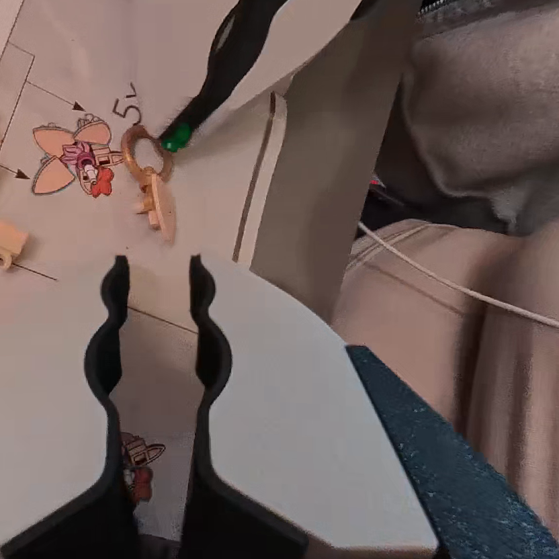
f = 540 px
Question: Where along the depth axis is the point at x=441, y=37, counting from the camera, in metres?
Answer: The point at x=441, y=37 sits about 0.350 metres away.

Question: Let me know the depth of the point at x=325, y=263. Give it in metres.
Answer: It's about 0.214 metres away.

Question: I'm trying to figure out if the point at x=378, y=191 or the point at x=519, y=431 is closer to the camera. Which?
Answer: The nearer one is the point at x=519, y=431.

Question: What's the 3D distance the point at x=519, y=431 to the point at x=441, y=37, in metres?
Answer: Roughly 0.232 metres in a straight line.

